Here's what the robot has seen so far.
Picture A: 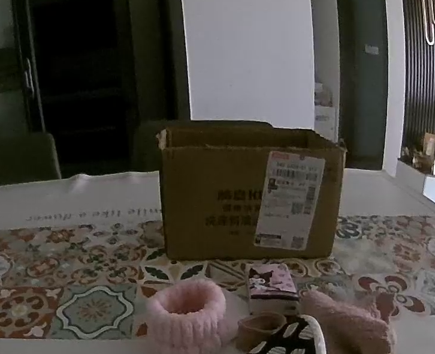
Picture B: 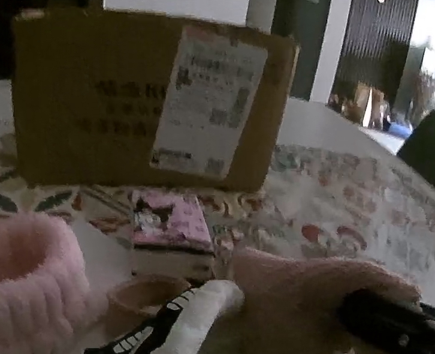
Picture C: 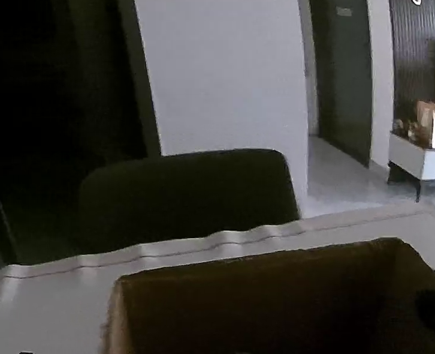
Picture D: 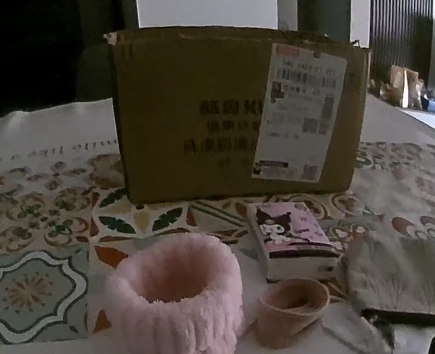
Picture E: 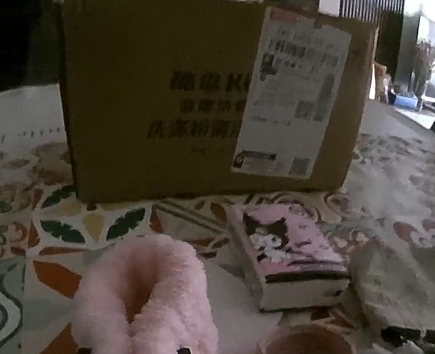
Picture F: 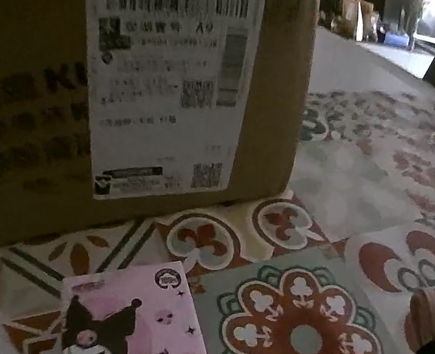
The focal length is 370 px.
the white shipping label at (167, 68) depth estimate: 6 in
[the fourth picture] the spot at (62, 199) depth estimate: 14 in
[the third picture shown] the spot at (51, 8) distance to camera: 48 in
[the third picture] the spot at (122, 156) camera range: 58 in
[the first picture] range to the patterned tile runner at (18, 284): 16 in
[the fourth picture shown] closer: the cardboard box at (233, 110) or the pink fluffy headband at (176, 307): the pink fluffy headband
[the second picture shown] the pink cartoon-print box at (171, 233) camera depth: 9 in
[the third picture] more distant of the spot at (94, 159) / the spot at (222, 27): the spot at (94, 159)
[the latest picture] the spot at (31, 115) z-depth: 6 in
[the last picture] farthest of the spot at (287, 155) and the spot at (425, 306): the spot at (287, 155)
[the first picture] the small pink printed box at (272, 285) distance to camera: 15 in
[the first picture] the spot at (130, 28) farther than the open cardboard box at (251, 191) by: 48 in
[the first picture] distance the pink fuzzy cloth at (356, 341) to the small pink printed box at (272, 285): 5 in
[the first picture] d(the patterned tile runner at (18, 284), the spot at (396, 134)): 116 in
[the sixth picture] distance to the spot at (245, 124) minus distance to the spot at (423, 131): -6 in
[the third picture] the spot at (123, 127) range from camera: 57 in
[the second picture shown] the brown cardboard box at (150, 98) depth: 12 in
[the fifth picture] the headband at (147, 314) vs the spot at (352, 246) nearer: the headband at (147, 314)
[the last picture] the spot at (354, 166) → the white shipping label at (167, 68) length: 7 in
